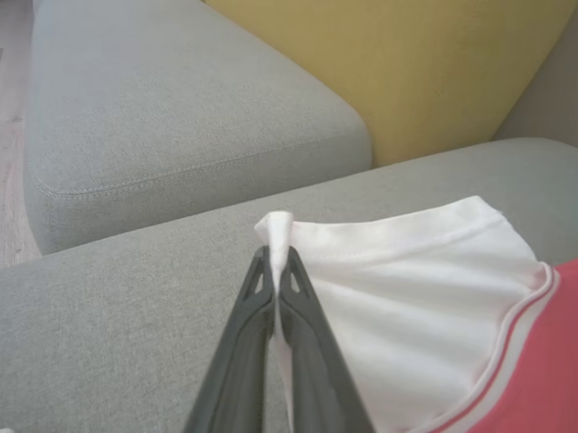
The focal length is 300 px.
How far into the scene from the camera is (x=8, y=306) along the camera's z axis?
200 mm

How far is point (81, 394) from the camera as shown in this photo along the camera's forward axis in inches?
6.29

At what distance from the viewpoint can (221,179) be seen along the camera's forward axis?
1.357ft

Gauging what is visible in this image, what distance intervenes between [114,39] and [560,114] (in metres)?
0.940

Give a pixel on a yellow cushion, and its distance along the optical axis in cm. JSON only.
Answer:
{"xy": [402, 72], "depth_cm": 52.1}

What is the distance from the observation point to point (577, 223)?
0.332 metres

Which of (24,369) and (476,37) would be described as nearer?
(24,369)

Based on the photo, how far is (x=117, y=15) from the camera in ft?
2.435

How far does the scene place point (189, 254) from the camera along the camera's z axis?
0.824 ft

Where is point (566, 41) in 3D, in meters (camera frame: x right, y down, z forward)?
(0.526, -0.334, 0.561)

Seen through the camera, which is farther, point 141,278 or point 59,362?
point 141,278

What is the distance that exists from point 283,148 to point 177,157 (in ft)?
0.518

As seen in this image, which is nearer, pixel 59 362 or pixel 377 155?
pixel 59 362

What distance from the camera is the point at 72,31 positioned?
653 mm

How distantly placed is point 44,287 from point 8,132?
1110mm

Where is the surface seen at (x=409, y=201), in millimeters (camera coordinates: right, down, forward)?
(132, -16, 329)

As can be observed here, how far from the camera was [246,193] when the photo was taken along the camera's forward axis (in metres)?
0.436

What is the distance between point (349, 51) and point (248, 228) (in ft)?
1.630
